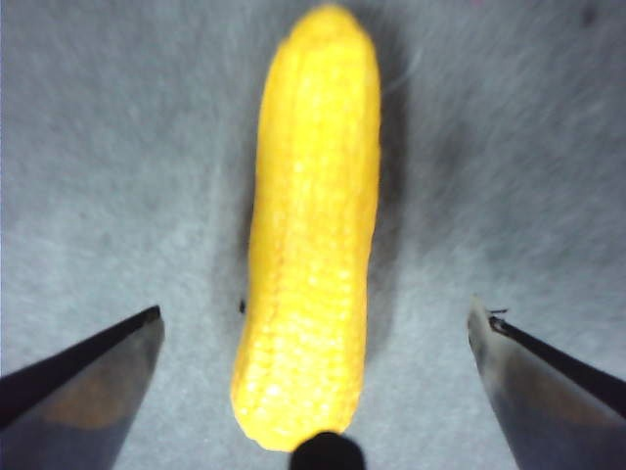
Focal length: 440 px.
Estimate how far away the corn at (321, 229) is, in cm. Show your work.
Actual size: about 3.8 cm
Edges: (251, 222), (373, 235)
Size in pixels = sqrt((373 - 251)^2 + (235 - 222)^2) = 123 px
Distance = focal length * actual size / size in pixels = 440 * 3.8 / 123 = 13.6 cm
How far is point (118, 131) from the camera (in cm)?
16.3
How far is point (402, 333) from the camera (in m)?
0.167
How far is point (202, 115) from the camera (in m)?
0.158
